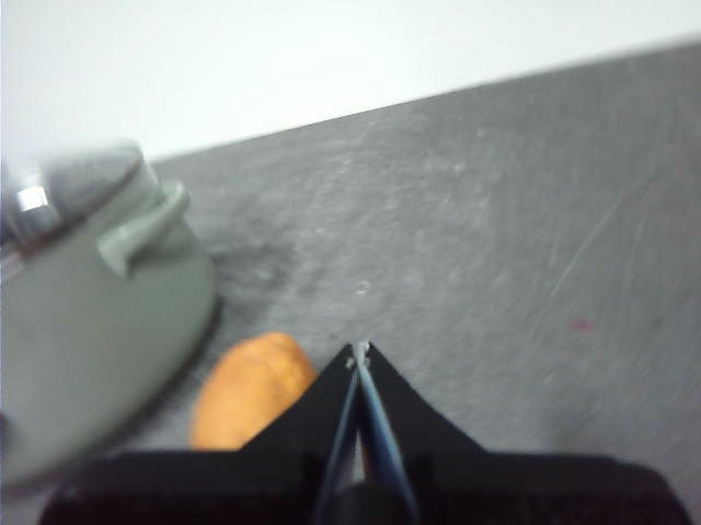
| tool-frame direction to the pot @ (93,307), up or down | down |
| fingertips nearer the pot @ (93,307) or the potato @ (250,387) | the potato |
